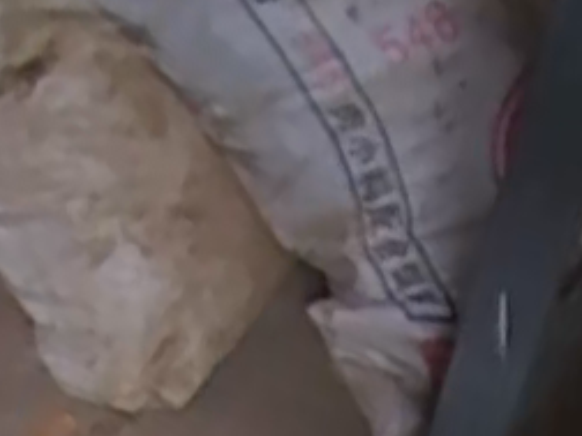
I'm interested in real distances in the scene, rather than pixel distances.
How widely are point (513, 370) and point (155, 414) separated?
0.527m

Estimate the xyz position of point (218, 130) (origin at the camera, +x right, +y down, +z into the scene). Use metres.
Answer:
(-0.072, -0.087, 1.352)

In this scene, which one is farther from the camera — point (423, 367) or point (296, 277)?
point (296, 277)

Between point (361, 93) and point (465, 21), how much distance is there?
0.116 metres

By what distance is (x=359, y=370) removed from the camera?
4.475 ft

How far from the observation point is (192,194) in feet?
4.710

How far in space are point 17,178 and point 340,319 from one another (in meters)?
0.354

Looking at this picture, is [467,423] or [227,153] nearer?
[467,423]

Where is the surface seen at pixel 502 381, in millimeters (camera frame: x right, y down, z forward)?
(154, 119, 998)

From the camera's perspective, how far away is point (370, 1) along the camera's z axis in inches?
48.90

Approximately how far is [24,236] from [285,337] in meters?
0.287

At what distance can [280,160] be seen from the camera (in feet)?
4.215

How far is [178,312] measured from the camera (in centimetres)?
141.1

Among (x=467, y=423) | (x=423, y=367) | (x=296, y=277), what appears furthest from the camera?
(x=296, y=277)

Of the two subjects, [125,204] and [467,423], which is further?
[125,204]

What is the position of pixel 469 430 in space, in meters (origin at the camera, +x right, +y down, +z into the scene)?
(0.136, 0.161, 1.043)

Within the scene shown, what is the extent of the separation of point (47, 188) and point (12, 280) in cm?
12.1

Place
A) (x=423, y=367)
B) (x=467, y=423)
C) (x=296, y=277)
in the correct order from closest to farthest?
(x=467, y=423) → (x=423, y=367) → (x=296, y=277)

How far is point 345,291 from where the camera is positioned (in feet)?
4.304

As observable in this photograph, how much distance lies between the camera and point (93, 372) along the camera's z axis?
1.435 meters

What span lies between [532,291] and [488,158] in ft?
0.963

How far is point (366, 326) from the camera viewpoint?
131.7 centimetres

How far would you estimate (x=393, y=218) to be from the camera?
123.9 centimetres
